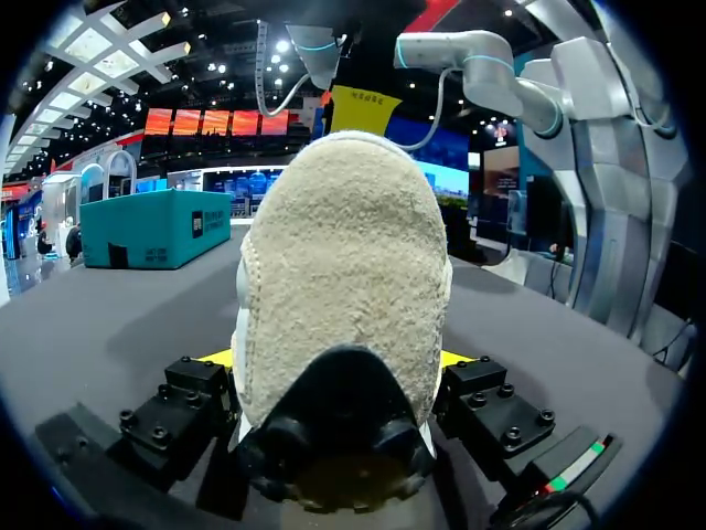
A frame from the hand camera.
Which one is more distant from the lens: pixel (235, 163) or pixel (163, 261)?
pixel (235, 163)
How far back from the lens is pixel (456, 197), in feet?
~8.7 feet
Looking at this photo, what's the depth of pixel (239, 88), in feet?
~12.8 feet
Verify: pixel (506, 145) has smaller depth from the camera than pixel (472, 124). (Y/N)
Y
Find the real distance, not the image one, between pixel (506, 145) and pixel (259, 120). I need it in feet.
~17.7 feet
